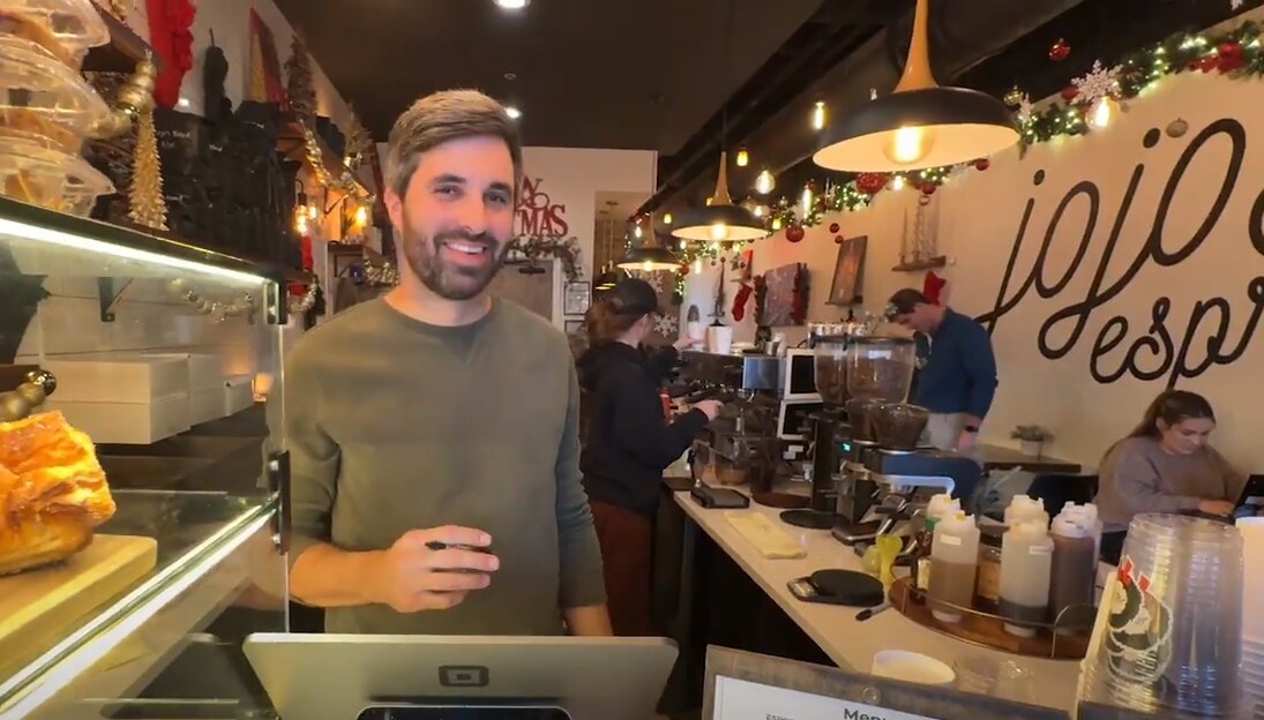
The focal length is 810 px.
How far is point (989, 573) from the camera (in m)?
1.869
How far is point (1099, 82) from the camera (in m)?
4.043
